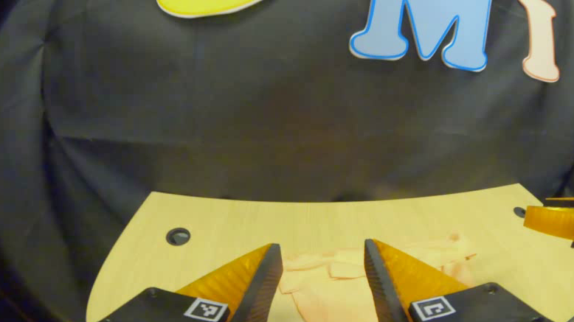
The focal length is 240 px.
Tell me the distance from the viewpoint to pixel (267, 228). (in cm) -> 50.2
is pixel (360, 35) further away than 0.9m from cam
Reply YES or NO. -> NO
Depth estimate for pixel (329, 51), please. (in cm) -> 40.4
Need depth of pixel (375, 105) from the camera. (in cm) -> 45.1
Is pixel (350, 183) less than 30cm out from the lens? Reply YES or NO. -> NO
